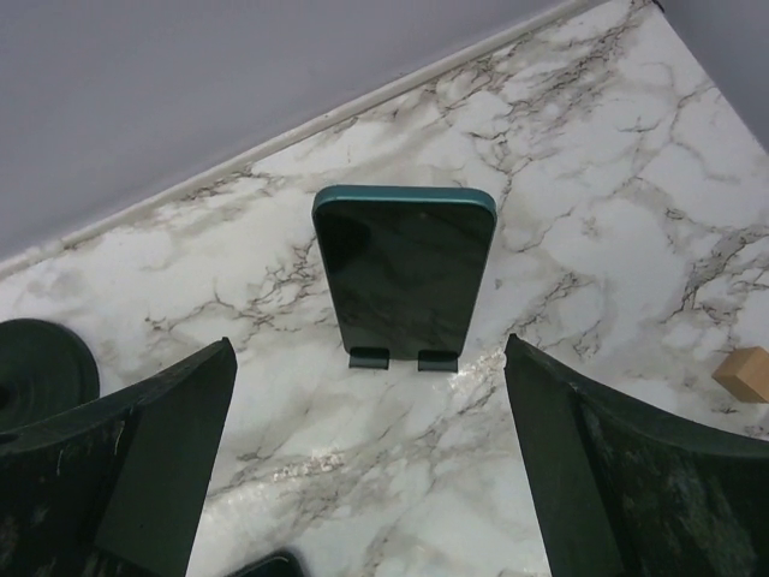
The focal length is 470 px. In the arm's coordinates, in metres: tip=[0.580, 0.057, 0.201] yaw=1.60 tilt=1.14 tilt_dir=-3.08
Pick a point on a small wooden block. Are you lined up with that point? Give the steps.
Small wooden block: pixel (745, 373)
Where the gripper would land if it went straight down: (398, 389)
Offset right in the picture ≈ 0.215 m
Offset up in the picture ≈ 0.005 m
Picture right, in the arm's axes = (cos(yaw), sin(yaw)) = (cos(1.60), sin(1.60)) = (-0.029, 1.000)
Picture up, in the arm's axes = (-sin(yaw), cos(yaw)) = (-1.000, -0.029)
Move = offset right × picture right + offset up × picture up = 0.215 × (-0.029, 1.000) + 0.005 × (-1.000, -0.029) = (-0.011, 0.215) m
Goal = tip + move = (0.580, 0.057) + (-0.011, 0.215) = (0.569, 0.272) m
Distance to move = √((-0.011)² + 0.215²) = 0.215 m
Lined up (within 0.02 m)? 0.215 ≥ 0.02, so no
